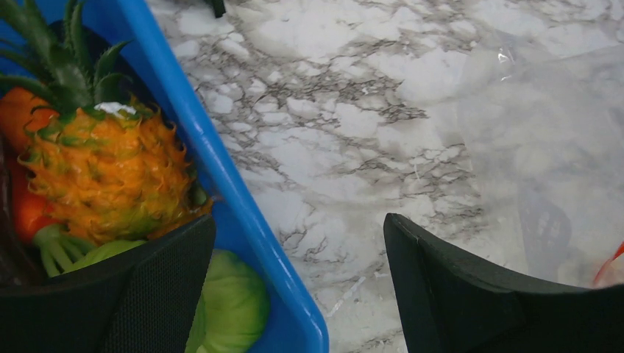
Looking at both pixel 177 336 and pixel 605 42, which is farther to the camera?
pixel 605 42

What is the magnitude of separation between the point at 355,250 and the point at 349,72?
0.21 m

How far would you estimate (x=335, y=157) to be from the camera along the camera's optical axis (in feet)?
1.23

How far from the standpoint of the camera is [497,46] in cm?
45.4

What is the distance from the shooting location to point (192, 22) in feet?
1.15

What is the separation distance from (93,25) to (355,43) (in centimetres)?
27.5

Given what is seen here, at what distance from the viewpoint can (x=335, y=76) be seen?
1.270 feet

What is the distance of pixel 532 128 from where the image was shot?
0.46 metres

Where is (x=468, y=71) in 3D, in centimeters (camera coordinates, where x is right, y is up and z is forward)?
(21.2, 15.0, 43.7)

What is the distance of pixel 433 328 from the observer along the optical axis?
93 mm

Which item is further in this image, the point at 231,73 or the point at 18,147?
the point at 231,73

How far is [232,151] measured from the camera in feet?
1.14

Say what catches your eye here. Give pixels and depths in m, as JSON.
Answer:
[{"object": "orange pineapple toy", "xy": [103, 169], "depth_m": 0.204}, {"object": "green toy", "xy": [229, 309], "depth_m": 0.248}]

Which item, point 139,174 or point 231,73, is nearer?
point 139,174

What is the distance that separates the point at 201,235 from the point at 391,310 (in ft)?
1.01

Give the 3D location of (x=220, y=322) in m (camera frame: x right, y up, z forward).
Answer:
(-0.073, -0.110, 0.245)

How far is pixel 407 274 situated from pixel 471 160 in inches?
14.10

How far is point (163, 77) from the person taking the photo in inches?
8.61
